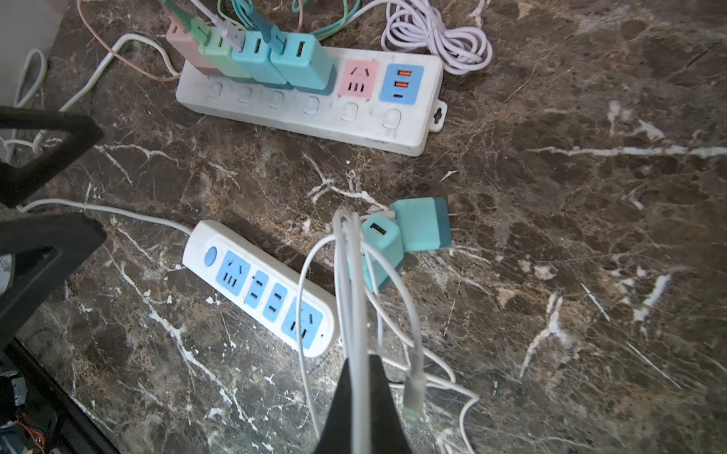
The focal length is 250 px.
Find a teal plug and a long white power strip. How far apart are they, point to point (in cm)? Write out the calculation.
Teal plug: at (304, 62), depth ≈ 20.4 cm
Long white power strip: at (382, 109), depth ≈ 23.0 cm
Difference in the image plane ≈ 6.9 cm
Depth difference = 23.0 − 20.4 = 2.6 cm
Distance = √(difference in the image plane² + depth difference²) = √(6.9² + 2.6²) = 7.4 cm
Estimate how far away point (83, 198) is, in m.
0.38
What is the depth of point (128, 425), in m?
0.32
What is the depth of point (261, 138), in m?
0.30
